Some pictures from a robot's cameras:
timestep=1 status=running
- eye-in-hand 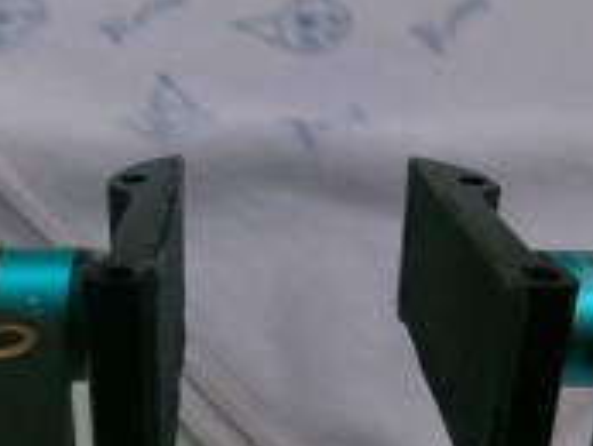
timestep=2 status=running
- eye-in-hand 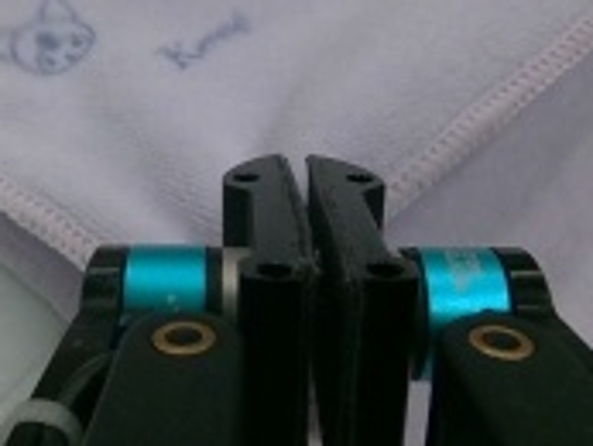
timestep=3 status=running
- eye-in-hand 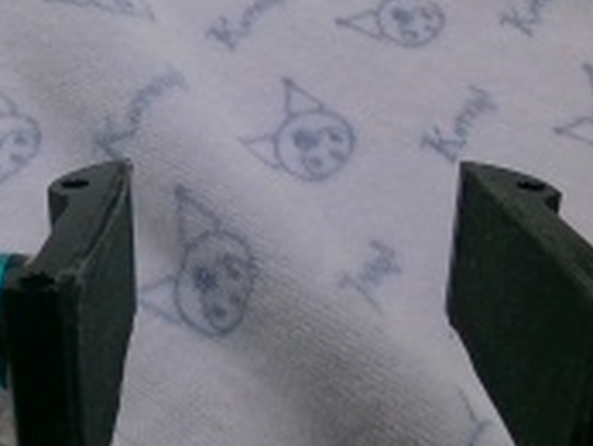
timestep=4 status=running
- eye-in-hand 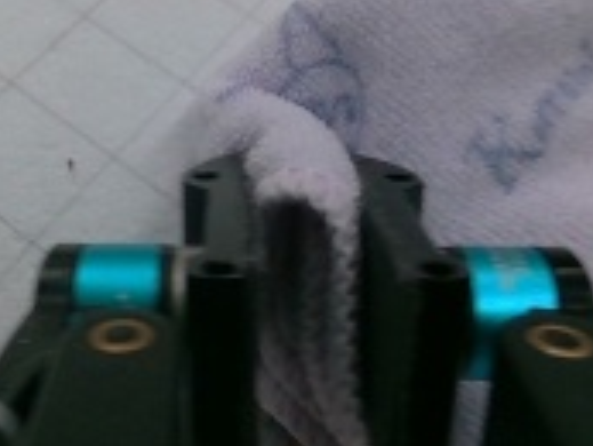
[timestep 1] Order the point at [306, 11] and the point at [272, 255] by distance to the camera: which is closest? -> point at [272, 255]
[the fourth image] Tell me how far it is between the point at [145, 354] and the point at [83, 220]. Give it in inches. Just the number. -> 2.1
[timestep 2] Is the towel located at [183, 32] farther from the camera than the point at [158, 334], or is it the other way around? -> towel located at [183, 32]
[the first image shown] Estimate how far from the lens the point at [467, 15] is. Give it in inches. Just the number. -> 8.3
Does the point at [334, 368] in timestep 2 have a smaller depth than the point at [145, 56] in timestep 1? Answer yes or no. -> Yes.
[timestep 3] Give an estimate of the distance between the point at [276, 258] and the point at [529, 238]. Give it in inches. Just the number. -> 2.6
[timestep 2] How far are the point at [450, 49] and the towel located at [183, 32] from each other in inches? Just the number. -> 2.6
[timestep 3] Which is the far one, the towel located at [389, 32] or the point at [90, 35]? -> towel located at [389, 32]
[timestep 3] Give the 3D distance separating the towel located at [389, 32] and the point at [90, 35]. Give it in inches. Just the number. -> 3.3
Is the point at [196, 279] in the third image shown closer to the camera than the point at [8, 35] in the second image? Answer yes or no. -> Yes.
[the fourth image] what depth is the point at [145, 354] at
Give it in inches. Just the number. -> 2.6
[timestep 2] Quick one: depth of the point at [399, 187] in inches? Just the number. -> 6.1
